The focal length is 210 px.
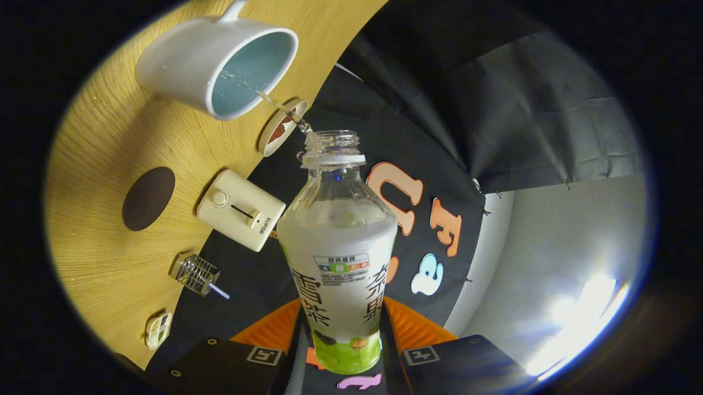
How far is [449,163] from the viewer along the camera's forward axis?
115.9 cm

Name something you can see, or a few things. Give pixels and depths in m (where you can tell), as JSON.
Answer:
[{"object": "white cup", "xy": [219, 64]}, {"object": "small round coaster", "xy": [279, 127]}, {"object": "bottle", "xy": [340, 253], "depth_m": 0.079}, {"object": "dial", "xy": [220, 199], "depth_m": 0.302}, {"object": "wooden table", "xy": [99, 260]}, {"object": "dark oval mat", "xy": [148, 198]}]

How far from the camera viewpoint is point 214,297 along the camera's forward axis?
0.454m

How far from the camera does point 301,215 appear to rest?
8.6 centimetres

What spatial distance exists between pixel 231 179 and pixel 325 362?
1.117 feet

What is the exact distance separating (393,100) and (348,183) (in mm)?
1074

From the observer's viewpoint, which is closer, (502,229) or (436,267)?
(436,267)

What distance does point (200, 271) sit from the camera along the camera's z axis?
0.348m

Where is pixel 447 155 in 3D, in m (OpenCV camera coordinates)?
(0.592, -0.308, 1.168)

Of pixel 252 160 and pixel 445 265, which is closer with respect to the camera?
pixel 252 160

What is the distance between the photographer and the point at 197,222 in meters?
0.335

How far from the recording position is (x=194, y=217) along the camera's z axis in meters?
0.308

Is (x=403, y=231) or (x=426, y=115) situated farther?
(x=426, y=115)

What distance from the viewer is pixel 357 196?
0.301 feet

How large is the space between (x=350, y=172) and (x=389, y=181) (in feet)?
2.624

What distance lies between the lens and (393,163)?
90.9cm

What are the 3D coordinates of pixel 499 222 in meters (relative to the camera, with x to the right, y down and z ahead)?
(1.788, 0.303, 2.030)
